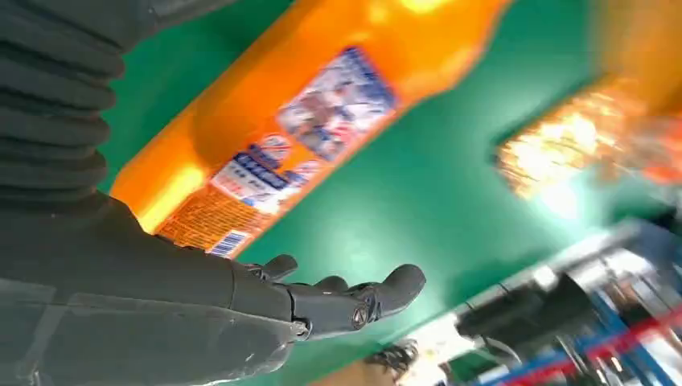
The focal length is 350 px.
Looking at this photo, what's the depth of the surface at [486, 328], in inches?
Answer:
It's about 27.2 inches away.
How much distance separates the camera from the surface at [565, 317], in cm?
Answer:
Close to 69.2 centimeters.
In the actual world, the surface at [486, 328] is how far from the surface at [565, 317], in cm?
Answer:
16.3 centimeters or so.
